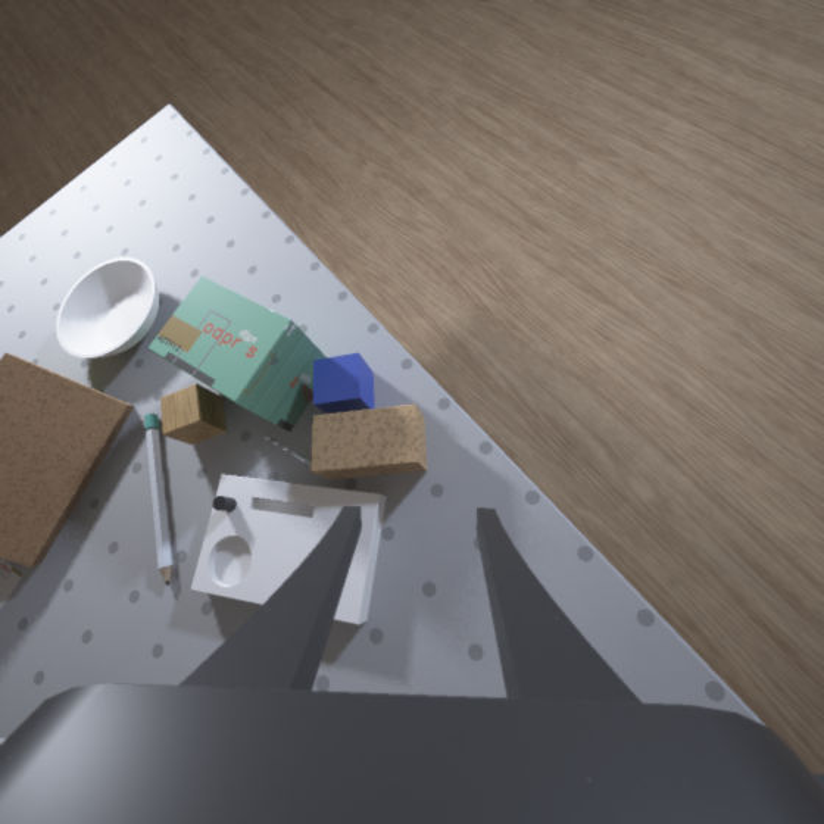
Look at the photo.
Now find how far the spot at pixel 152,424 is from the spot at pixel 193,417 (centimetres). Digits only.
6

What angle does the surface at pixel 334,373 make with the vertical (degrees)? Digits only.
90

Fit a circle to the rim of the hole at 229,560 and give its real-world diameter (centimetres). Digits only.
3

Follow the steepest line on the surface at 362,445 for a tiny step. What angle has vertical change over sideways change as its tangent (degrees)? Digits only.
0

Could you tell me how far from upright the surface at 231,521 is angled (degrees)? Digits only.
90

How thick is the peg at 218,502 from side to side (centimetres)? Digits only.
1

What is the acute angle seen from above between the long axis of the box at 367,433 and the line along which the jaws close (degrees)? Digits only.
4

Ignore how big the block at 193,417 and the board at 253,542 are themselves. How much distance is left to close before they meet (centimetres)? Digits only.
4

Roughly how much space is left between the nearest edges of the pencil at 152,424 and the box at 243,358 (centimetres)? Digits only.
5

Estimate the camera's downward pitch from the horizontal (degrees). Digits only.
68

